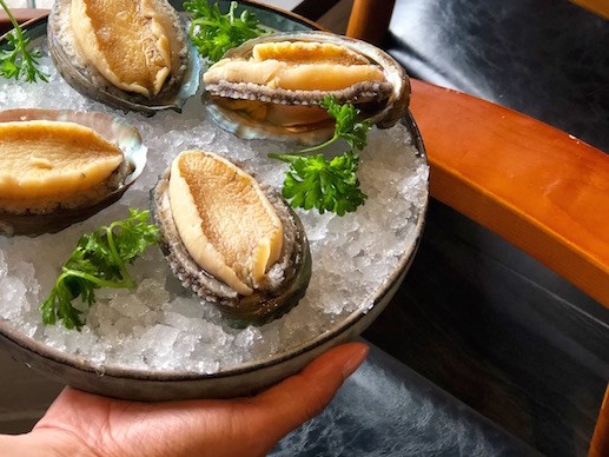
> What would a ruler say the green parsley sprig @ <99, 266> is, lengthwise?
[A] 7.4 cm [B] 12.9 cm
A
> Find the depth of the abalone meat @ <34, 169>.
[A] 75.3 cm [B] 113.6 cm
A
